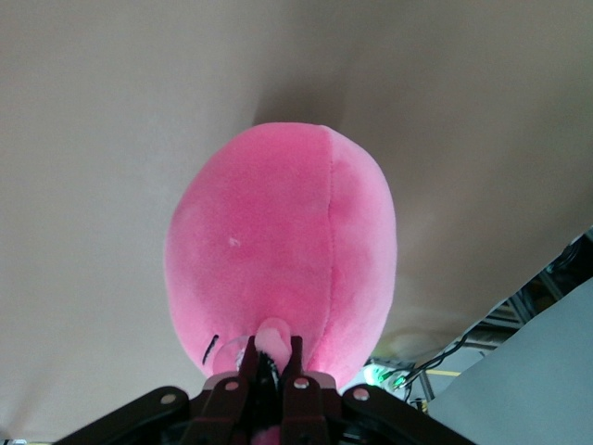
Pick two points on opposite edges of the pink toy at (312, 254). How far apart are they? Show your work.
Physical span ≈ 15.0 cm
Endpoints: (166, 242), (394, 261)
Apparent span = √((394 − 166)² + (261 − 242)²) = 229 px
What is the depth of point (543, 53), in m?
0.477
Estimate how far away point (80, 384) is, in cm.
99.5
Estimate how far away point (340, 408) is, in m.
0.110
